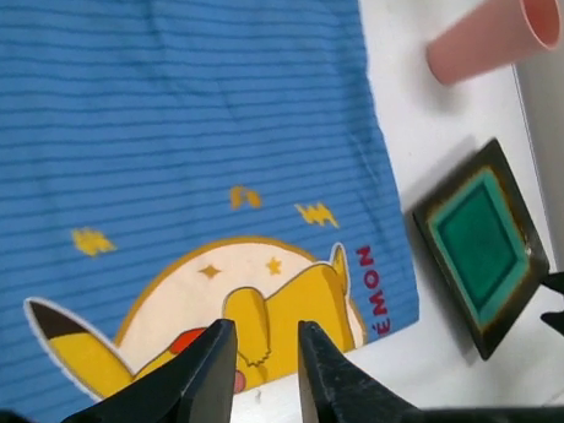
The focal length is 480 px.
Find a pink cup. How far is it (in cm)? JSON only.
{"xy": [515, 25], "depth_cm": 49.3}
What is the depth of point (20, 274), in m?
0.309
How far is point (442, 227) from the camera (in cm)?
55.4
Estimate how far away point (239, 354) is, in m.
0.396
